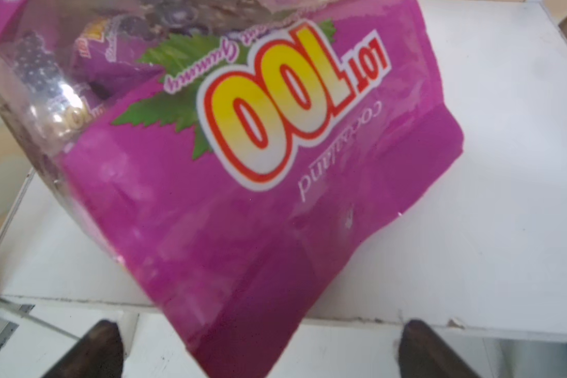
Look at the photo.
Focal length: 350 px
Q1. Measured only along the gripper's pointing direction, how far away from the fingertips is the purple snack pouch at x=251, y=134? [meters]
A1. 0.020 meters.

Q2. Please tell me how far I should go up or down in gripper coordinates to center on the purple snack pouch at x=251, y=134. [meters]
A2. 0.049 meters up.

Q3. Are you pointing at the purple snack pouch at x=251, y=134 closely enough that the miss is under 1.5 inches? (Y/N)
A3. N.

